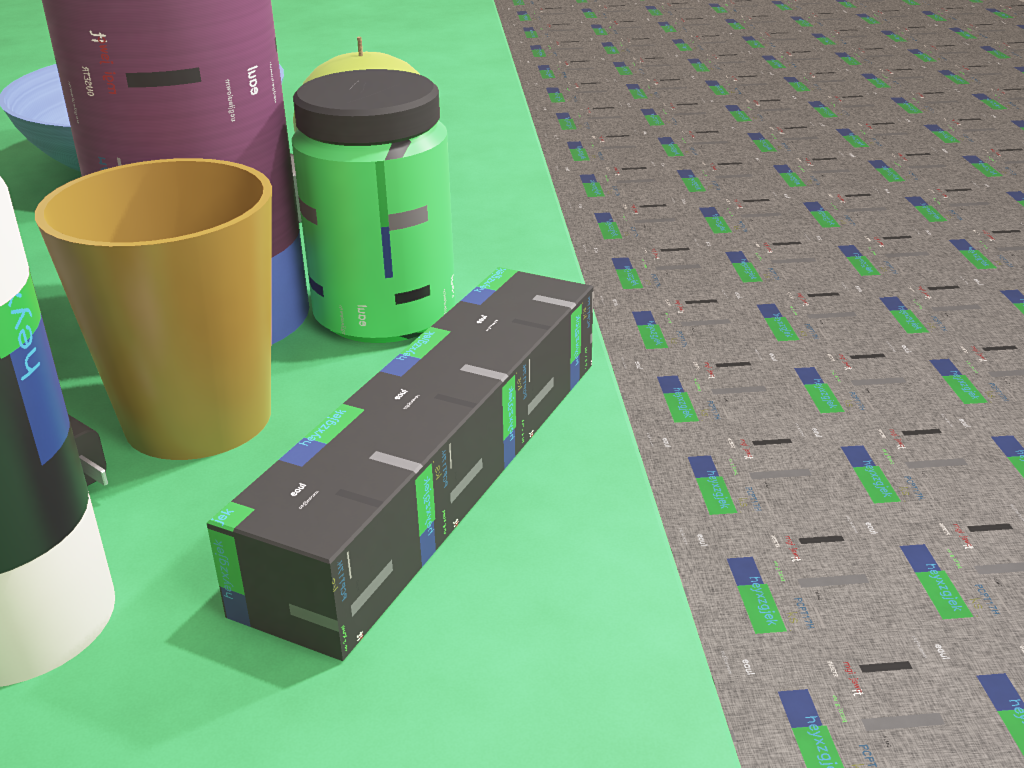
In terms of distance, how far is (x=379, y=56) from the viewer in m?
0.628

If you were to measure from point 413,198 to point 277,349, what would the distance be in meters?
0.094

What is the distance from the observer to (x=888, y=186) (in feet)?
9.411

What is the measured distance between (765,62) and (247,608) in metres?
3.802

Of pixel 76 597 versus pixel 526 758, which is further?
pixel 76 597

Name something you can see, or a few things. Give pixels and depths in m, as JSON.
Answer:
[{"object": "cup", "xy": [172, 297], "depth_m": 0.384}, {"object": "box", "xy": [400, 463], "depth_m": 0.356}]

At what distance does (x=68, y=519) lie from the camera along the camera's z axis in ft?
1.070

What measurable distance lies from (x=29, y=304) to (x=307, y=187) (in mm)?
186

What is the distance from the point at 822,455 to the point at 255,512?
1.645 meters

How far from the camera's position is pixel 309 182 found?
46.8cm

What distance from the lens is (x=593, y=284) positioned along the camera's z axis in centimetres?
242.4

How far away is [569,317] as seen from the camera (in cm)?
44.4

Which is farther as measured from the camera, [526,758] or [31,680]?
[31,680]

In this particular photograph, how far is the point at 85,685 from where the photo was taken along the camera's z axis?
331mm

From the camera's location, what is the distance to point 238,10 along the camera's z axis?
0.434m

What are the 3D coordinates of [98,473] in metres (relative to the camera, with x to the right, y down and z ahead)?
(-0.147, 0.032, 0.400)

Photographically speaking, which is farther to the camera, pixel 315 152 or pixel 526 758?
pixel 315 152

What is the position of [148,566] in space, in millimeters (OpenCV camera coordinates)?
(-121, 61, 376)
